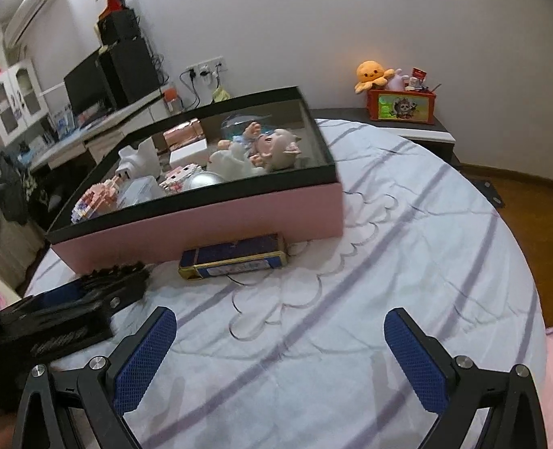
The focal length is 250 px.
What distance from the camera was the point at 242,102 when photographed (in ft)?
1.058

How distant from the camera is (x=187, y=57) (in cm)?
113.7

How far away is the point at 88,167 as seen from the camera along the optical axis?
1615 mm

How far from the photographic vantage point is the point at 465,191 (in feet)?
0.606

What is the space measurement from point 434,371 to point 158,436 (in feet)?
0.471

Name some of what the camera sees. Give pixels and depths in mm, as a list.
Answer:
- orange plush octopus [370,76]: 934 mm

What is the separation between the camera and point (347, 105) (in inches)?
48.09

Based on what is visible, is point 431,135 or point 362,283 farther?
point 431,135

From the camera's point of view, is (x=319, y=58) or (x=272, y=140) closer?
(x=272, y=140)

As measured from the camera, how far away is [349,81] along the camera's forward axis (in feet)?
3.688

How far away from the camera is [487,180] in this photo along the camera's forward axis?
3.881ft

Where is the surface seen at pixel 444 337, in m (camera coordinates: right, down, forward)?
(0.095, 0.062, 0.106)

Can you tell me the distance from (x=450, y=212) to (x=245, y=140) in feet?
0.651

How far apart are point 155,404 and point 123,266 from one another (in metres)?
0.127

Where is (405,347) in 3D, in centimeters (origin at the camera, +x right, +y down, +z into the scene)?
(5.2, 4.9, 8.2)

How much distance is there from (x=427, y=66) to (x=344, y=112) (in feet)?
1.850

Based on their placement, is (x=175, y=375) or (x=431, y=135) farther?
(x=431, y=135)

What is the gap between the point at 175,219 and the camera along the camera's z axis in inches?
6.38
